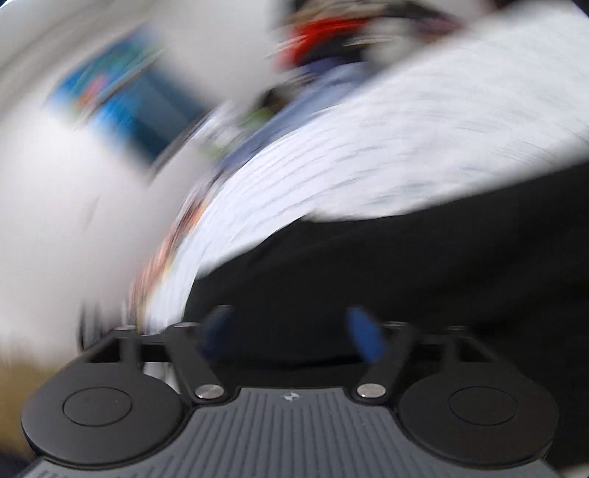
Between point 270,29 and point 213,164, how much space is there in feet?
4.88

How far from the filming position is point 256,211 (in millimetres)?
569

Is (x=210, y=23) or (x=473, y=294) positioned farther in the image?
(x=210, y=23)

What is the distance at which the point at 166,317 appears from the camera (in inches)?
22.90

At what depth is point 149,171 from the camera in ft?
6.81

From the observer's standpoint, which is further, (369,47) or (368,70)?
(369,47)

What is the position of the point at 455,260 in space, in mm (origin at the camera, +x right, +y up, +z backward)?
(113, -8, -169)

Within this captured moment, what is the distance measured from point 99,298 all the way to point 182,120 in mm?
1755

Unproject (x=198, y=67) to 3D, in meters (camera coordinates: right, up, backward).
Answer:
(-1.009, 1.931, -2.353)

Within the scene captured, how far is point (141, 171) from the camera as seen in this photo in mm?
2036

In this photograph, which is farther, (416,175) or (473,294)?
(416,175)

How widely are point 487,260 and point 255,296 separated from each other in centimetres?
26.0

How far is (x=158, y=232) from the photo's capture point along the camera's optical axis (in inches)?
82.11

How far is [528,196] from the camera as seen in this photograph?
5.58 inches

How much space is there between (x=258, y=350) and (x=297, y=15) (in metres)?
2.22

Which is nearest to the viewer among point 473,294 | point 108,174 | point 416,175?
point 473,294

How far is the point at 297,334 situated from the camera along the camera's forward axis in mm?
244

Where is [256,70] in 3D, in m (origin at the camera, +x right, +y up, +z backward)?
(-0.402, 1.955, -2.555)

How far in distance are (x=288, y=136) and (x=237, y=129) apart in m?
1.69

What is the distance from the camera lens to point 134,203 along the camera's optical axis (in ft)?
6.52

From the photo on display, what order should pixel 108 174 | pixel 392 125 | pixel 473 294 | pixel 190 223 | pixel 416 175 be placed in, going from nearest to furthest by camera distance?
pixel 473 294 → pixel 416 175 → pixel 392 125 → pixel 190 223 → pixel 108 174

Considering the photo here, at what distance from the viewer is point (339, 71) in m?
0.97

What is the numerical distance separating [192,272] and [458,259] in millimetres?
594
